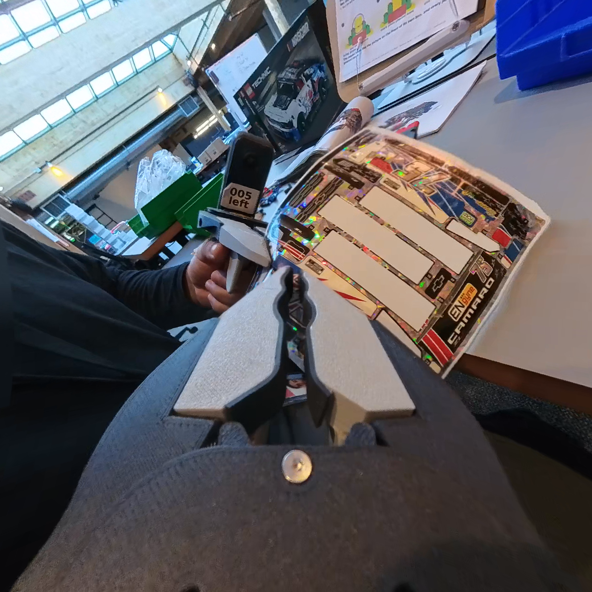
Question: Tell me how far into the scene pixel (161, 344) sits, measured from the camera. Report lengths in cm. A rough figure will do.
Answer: 30

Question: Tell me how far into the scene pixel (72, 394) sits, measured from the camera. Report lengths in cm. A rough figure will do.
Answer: 20

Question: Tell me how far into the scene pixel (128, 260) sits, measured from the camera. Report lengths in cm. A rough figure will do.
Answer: 113

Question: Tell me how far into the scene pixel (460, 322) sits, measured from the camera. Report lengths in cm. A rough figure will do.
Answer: 15

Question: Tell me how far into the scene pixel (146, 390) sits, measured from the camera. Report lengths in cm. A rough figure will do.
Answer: 7

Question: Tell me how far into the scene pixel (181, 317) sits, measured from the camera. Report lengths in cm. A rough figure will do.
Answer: 38

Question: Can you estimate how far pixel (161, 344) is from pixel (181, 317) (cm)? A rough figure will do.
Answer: 9

